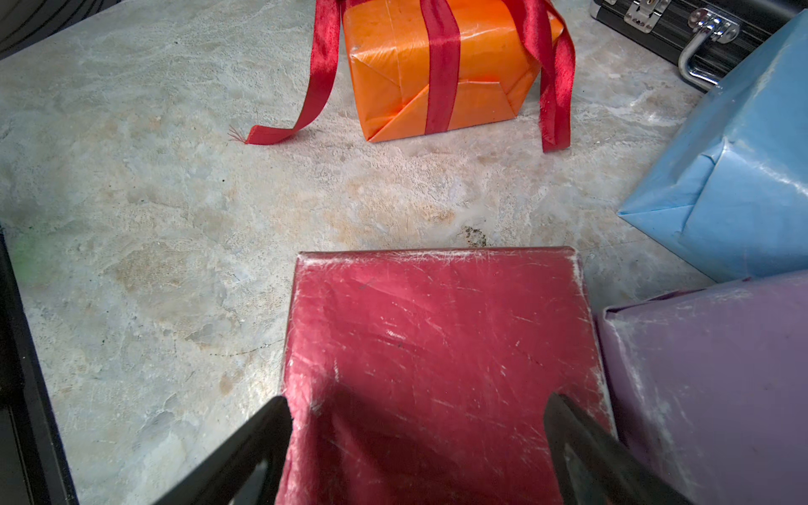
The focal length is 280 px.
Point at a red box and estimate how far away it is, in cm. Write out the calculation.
Position in the image: (437, 315)
Endpoints: (283, 376), (603, 376)
Apparent span = 603 - 283 = 320 px
Real span: about 12.6 cm
Distance = focal length * real span / apparent span = 280 * 12.6 / 320 = 11.0 cm
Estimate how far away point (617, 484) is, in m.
0.062
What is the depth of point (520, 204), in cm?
22.6
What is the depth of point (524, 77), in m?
0.214
